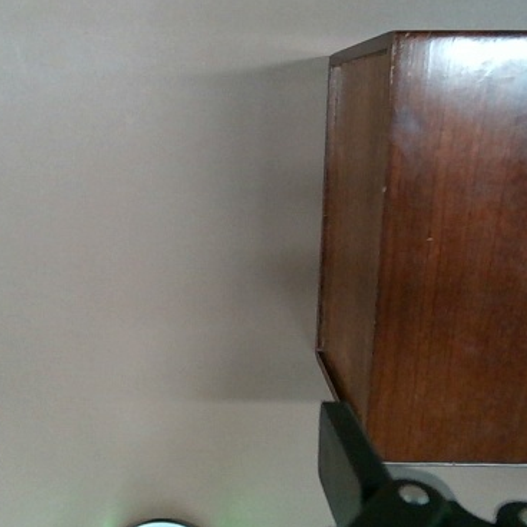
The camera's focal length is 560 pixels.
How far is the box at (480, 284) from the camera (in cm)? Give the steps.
Physical size ~ 33.7 cm
Opposite edges: (480, 32), (480, 461)
Size in pixels = 461 - 32 = 429 px
Depth = focal length * physical size / size in pixels = 560 * 33.7 / 429 = 44.0 cm
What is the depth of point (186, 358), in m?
0.670
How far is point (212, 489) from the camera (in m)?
0.705
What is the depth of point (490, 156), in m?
0.403
